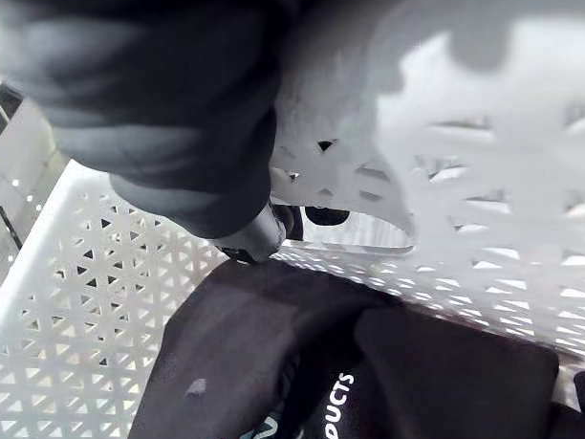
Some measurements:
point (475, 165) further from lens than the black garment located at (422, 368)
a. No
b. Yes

a.

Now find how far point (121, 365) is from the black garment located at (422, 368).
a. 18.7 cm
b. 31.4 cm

a.

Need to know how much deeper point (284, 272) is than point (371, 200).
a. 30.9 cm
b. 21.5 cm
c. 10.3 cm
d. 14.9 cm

c.

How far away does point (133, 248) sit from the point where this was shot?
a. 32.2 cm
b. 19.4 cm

b.

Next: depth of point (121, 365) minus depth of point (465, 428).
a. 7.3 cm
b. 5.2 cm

a.

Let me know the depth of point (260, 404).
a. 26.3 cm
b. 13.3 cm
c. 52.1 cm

b.

